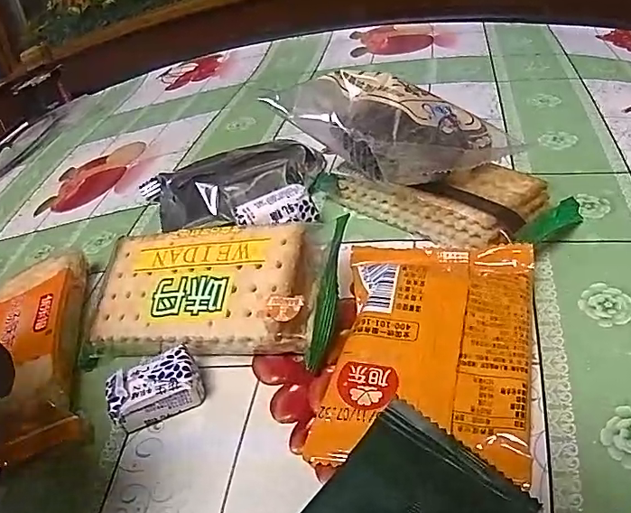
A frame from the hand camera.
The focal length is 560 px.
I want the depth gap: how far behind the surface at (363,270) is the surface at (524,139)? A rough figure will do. 10 centimeters.
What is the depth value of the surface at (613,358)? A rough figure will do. 16 centimeters.
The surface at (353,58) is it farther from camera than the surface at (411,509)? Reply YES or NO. YES.
